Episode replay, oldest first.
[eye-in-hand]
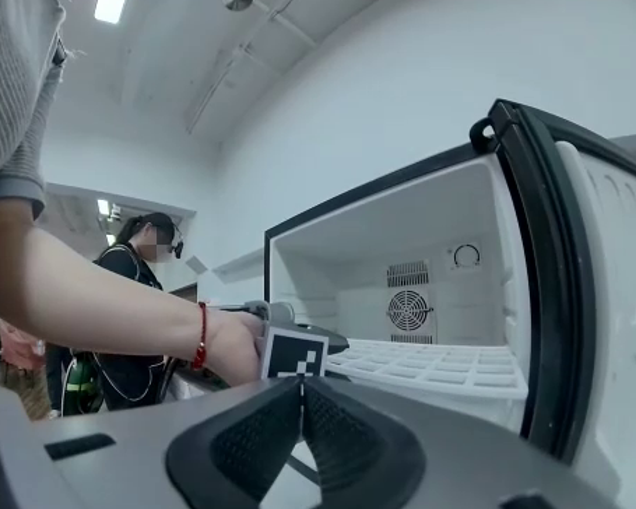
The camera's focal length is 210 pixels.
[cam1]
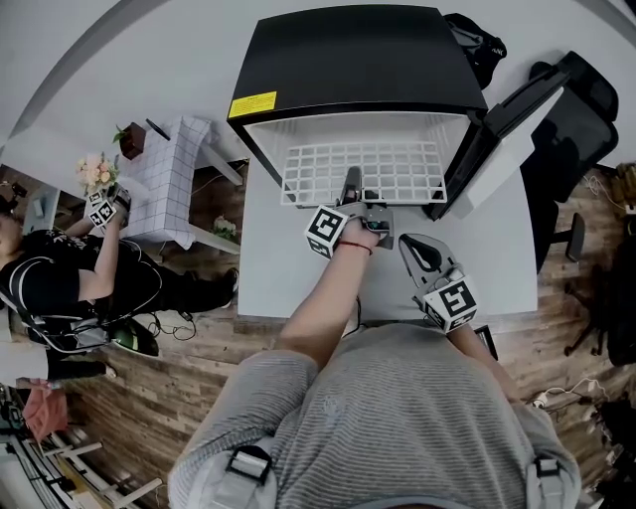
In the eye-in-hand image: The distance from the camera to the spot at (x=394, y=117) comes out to 0.86 m.
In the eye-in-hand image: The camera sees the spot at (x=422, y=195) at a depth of 0.25 m.
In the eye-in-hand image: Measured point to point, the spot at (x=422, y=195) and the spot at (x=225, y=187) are 2.18 m apart.
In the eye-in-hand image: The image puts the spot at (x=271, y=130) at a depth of 1.55 m.
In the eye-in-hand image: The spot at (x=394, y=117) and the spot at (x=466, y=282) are 0.83 m apart.
